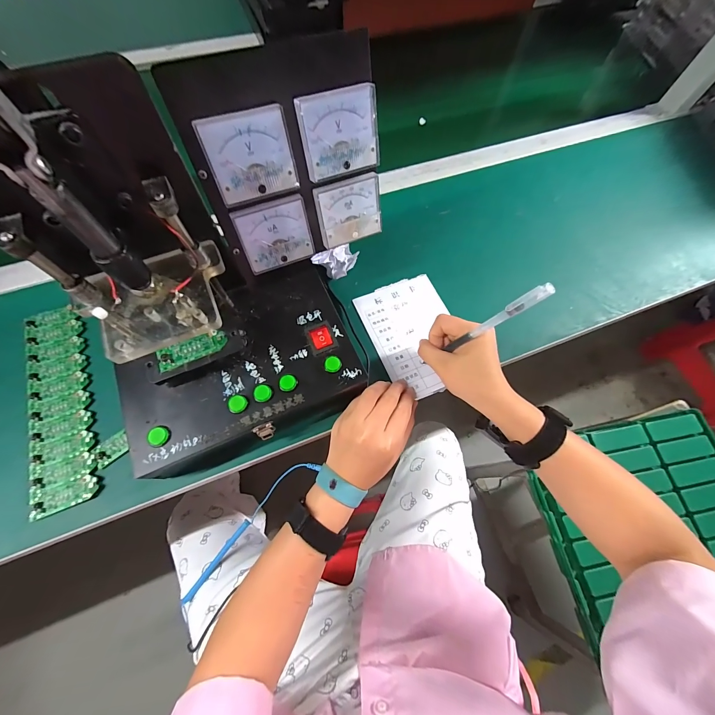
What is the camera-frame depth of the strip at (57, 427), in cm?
32.1
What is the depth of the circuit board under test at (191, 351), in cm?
27.9
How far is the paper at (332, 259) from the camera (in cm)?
40.6
